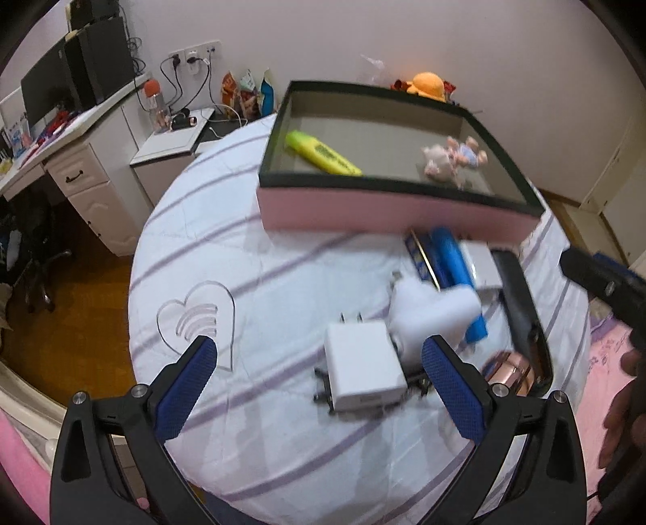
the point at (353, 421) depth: 0.134 meters
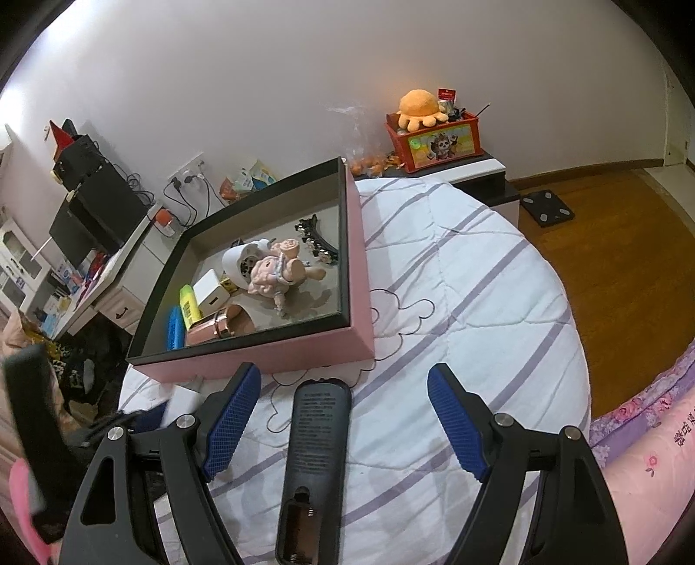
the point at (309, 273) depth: 0.227 meters
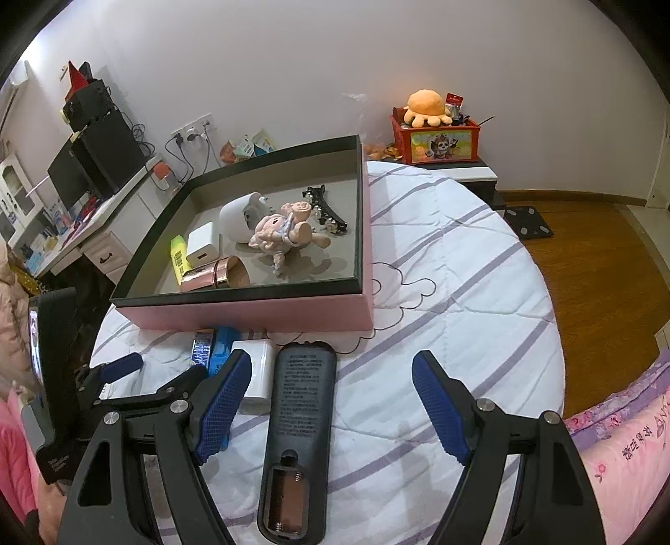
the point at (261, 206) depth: 0.257 meters
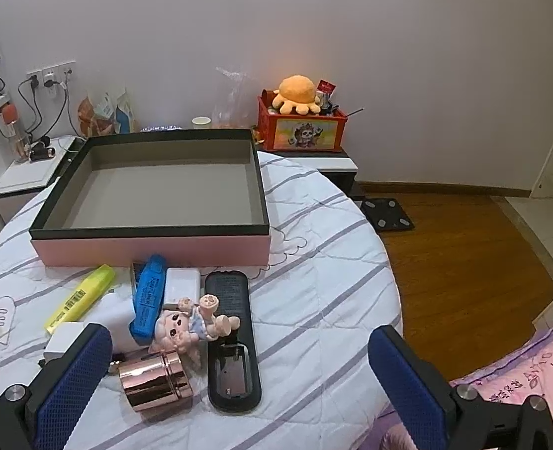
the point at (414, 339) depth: 1.103 meters
